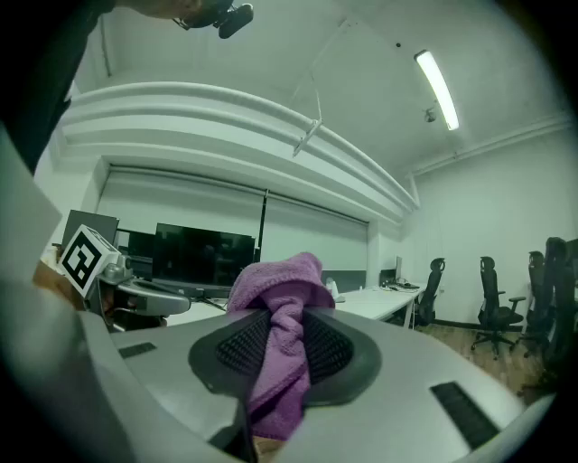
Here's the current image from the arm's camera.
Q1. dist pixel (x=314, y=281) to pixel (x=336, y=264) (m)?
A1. ~1.76 m.

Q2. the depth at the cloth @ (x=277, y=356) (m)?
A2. ~0.09 m.

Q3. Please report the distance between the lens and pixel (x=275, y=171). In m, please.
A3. ~1.27 m.

